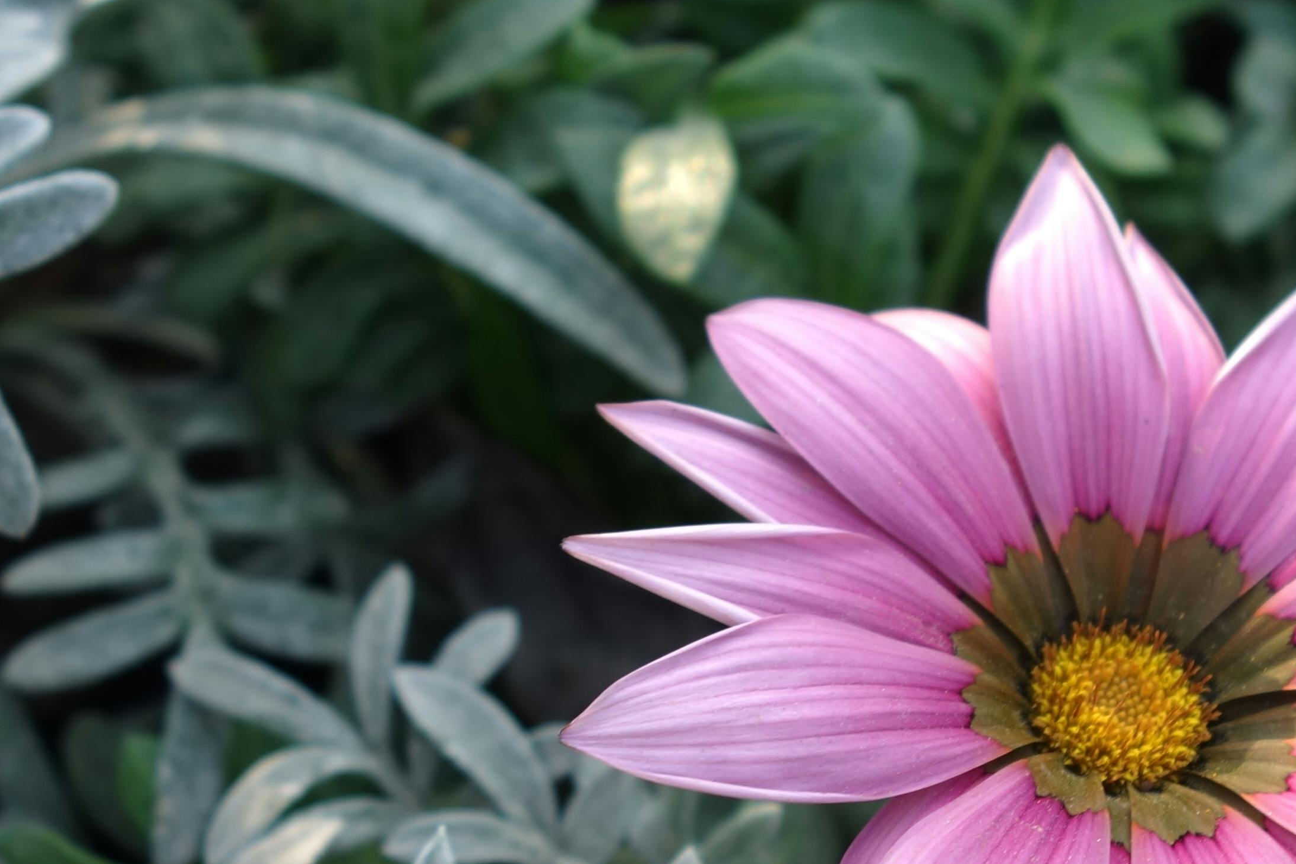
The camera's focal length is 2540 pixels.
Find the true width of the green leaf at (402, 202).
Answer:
0.9 cm
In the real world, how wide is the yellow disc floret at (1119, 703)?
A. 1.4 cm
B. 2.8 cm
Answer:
A
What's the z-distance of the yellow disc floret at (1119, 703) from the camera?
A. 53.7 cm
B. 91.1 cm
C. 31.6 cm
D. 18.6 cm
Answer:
D
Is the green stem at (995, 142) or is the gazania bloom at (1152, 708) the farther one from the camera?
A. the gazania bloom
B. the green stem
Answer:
B
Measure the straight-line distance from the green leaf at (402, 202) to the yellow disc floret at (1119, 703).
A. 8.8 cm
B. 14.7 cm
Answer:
A
